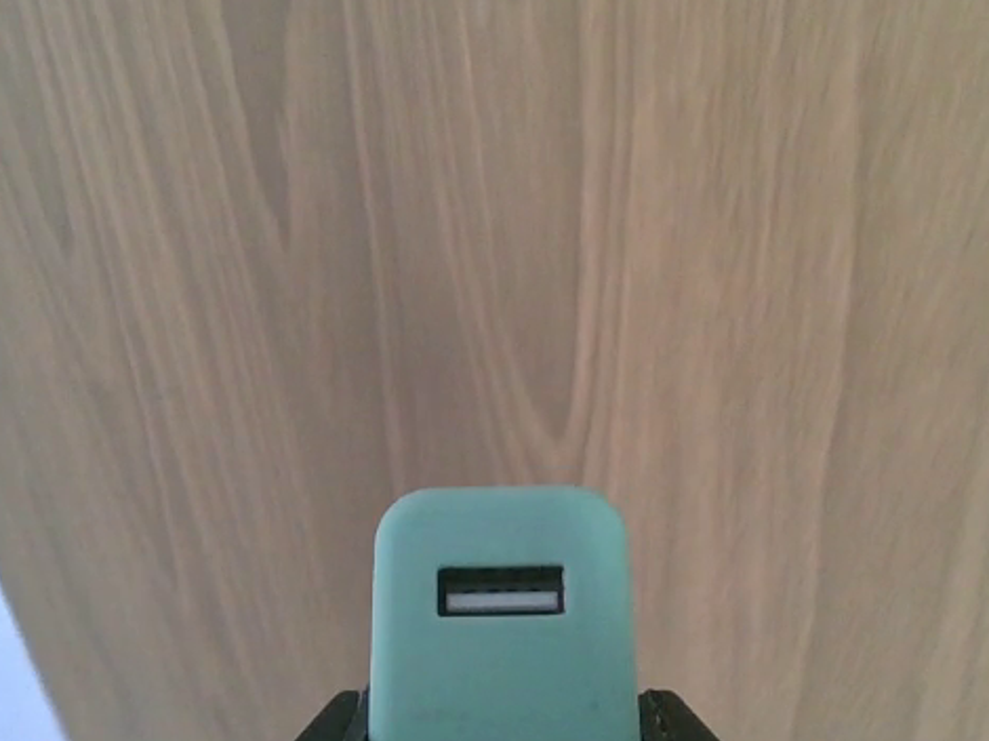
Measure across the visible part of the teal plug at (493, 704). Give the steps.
Physical size ≈ 2.7 cm
Edges: (370, 707), (637, 701)
Apparent size = √((637 − 370)² + (707 − 701)²) = 267 px
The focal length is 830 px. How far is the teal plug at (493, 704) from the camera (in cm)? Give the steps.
Distance from the camera = focal length × physical size ÷ apparent size = 830 × 2.7 ÷ 267 = 8.4 cm
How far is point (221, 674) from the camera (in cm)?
32.3
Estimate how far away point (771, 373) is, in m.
0.17
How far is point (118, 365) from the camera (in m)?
0.27
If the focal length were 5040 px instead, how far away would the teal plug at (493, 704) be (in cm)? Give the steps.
Distance from the camera = focal length × physical size ÷ apparent size = 5040 × 2.7 ÷ 267 = 51.0 cm
